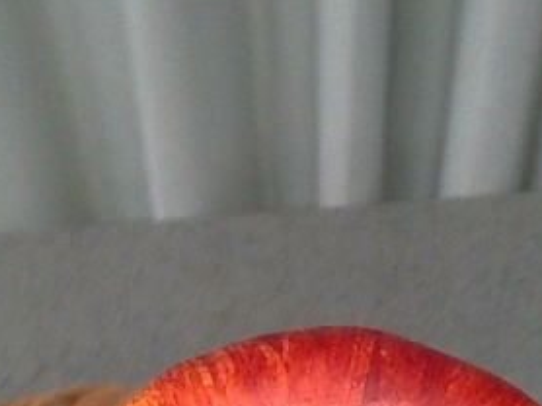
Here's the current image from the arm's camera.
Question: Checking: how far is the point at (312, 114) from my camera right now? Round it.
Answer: 50 centimetres.

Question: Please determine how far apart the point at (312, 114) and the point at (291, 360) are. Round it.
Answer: 43 centimetres.

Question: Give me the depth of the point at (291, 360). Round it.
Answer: 8 centimetres.

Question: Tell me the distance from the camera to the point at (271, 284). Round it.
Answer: 46 centimetres.

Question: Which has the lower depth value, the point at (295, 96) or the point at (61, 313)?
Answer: The point at (61, 313).

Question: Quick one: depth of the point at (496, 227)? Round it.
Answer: 50 centimetres.

